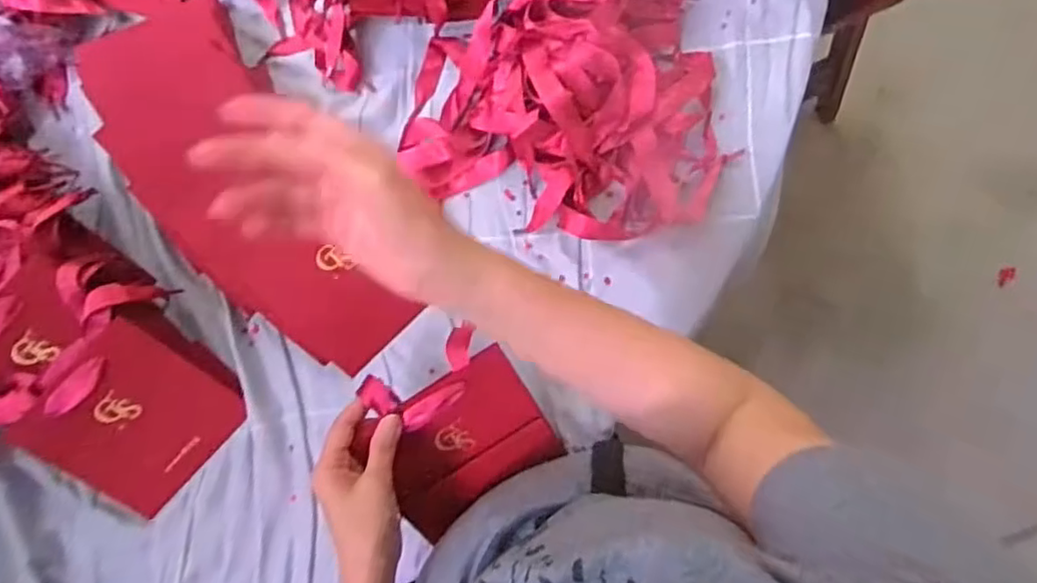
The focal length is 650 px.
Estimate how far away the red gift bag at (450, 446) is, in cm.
52.1
